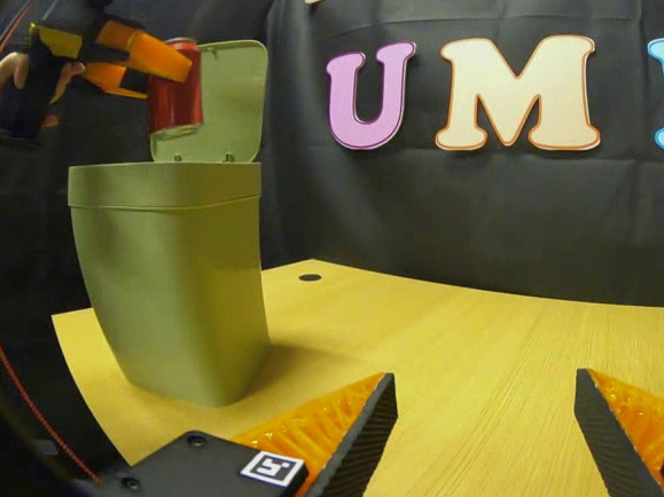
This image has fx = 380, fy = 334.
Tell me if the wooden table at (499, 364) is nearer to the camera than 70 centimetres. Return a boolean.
True
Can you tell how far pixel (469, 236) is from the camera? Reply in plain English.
Estimated at 74.8 centimetres.
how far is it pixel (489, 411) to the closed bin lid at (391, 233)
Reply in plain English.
I can't find the closed bin lid in this picture.
